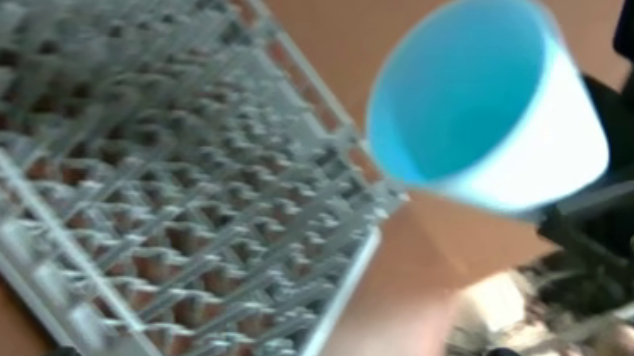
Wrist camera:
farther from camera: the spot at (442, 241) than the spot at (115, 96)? yep
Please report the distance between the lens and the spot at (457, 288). 1.010 m
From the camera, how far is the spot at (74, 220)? 0.479 m
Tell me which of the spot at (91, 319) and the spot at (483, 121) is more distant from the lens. the spot at (91, 319)
